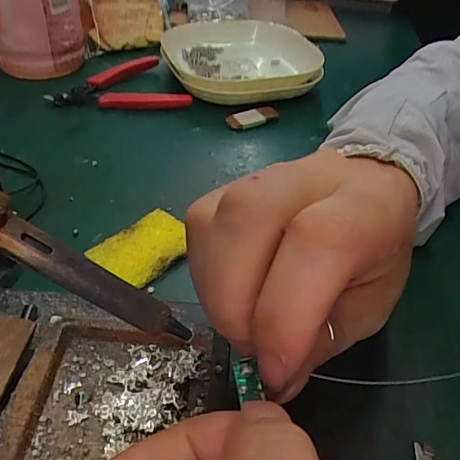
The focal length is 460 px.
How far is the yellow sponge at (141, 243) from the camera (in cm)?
26.0
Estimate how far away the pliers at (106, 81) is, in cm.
40.9
